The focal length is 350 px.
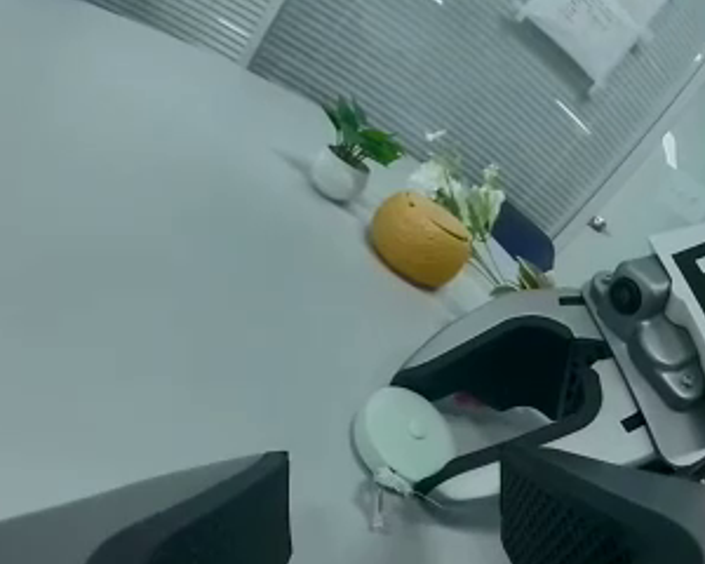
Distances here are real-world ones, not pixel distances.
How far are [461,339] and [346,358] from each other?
0.222 ft

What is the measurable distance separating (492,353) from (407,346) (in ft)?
0.261

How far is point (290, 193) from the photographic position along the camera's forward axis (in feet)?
1.087

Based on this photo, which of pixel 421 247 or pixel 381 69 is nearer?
pixel 421 247

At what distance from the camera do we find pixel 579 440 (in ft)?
0.383

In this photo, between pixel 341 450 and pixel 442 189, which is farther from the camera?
pixel 442 189

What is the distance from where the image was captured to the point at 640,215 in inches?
59.26

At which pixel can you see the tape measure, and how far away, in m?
(403, 433), 0.147 m

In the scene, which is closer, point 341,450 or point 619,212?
point 341,450

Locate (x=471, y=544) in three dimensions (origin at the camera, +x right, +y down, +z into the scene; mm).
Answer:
(54, 127, 142)

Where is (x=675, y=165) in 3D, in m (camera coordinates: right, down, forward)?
(1.635, -0.604, 1.335)

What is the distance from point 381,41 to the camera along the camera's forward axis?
84.5 cm

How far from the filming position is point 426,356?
174 mm

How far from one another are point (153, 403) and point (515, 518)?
128 millimetres

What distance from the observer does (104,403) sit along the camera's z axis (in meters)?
0.114

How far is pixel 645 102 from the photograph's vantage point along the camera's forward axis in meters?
0.817

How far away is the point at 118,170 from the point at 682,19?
1.428 metres

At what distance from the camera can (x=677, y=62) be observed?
2.389 feet
